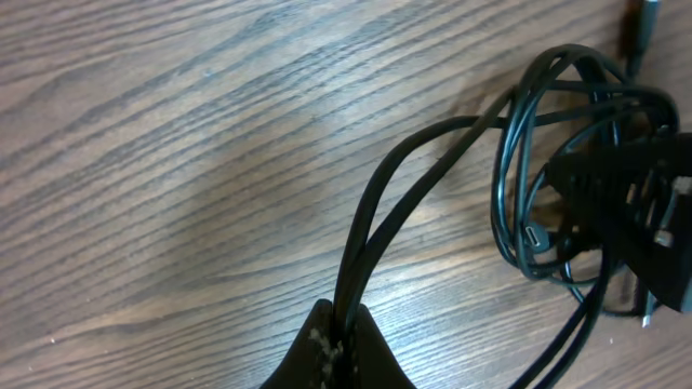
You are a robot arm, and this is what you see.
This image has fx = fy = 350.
The real-world distance between the spot at pixel (479, 268) and the spot at pixel (112, 16) is approximately 9.3 inches.
Relative to the spot at pixel (622, 238), the spot at pixel (636, 126) is further back by 2.5 inches.
In camera coordinates, the spot at pixel (171, 277) has a depth of 7.4 inches.
distance from the spot at pixel (622, 238) to the spot at pixel (159, 321) is roughly 9.1 inches
The distance from the camera to the spot at pixel (479, 268) is 8.5 inches.
